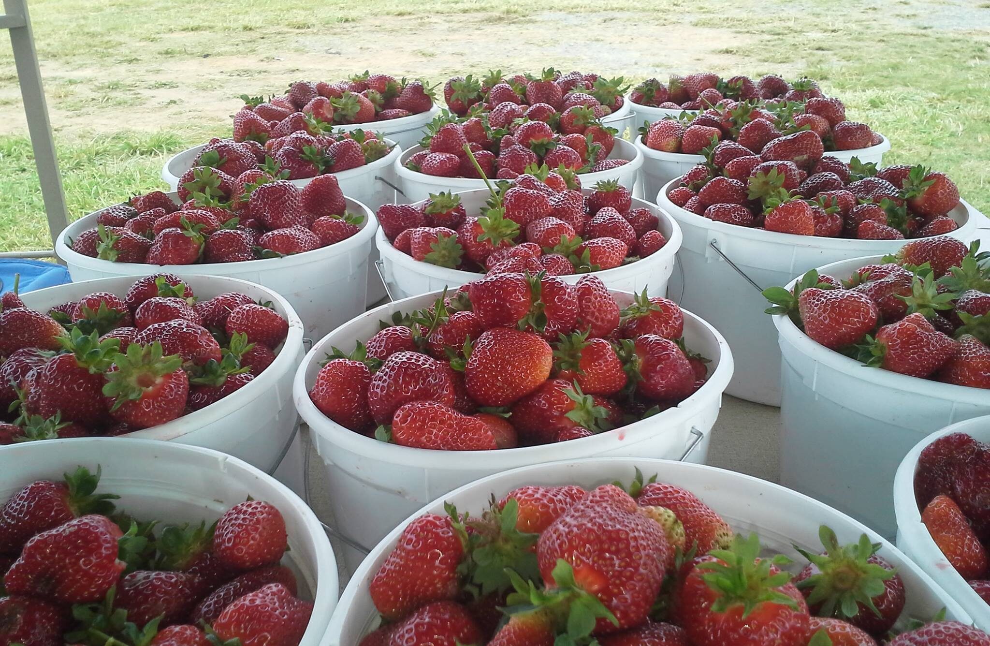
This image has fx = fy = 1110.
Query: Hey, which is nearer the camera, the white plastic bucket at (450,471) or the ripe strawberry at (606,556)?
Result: The ripe strawberry.
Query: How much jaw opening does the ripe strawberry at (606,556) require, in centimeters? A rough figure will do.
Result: Roughly 4 centimeters.
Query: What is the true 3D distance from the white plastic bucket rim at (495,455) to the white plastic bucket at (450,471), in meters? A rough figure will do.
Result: Roughly 0.02 meters.
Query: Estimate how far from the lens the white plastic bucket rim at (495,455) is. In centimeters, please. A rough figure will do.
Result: Roughly 49 centimeters.
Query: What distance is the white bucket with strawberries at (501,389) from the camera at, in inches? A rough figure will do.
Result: Roughly 20 inches.
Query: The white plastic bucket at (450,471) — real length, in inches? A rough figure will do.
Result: Roughly 7 inches.
